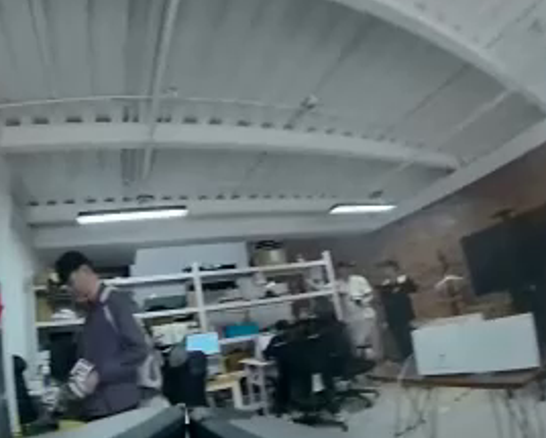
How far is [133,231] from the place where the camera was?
3922 millimetres

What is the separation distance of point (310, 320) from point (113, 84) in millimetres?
2681

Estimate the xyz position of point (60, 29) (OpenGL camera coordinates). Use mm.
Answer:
(-1172, 1185, -1414)

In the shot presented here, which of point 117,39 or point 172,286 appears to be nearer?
point 117,39

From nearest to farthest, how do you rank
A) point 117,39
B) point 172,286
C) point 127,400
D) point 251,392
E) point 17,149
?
point 127,400
point 117,39
point 17,149
point 251,392
point 172,286

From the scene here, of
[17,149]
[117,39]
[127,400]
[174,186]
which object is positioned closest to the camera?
[127,400]

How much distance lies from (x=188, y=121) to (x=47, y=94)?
1.18 meters

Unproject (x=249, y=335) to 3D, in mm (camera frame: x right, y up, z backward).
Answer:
(-252, -1437, -3667)

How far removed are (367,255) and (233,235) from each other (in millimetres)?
2696

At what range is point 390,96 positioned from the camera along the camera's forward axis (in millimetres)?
2921

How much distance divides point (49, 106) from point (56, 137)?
0.814ft

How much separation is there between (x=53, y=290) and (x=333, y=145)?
11.545 ft

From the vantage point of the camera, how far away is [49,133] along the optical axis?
79.01 inches

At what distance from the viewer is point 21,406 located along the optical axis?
166.2cm

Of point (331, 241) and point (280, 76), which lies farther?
point (331, 241)

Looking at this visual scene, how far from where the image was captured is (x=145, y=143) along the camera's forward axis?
2.34 metres

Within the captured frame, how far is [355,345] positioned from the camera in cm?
420.0

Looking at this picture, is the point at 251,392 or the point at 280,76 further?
the point at 251,392

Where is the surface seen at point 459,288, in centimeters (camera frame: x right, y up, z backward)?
(278.4, -93.7, -437.6)

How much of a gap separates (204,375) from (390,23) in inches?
113.92

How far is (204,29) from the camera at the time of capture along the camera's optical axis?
1789mm

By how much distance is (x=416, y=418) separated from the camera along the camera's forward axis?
104.72 inches

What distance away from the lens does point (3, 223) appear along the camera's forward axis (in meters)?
1.78
